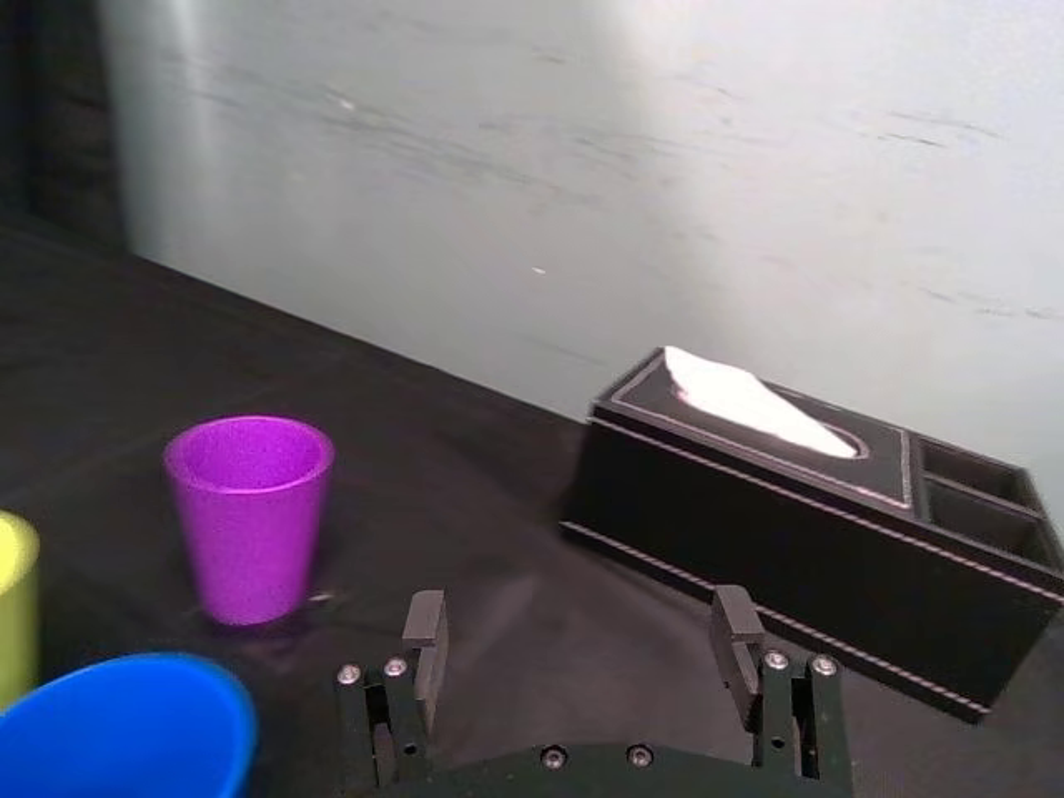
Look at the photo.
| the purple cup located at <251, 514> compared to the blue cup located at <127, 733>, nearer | the blue cup |
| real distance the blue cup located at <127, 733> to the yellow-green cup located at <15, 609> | 6 cm |
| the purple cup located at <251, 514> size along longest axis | 10 cm |
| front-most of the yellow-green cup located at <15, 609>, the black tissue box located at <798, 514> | the yellow-green cup |
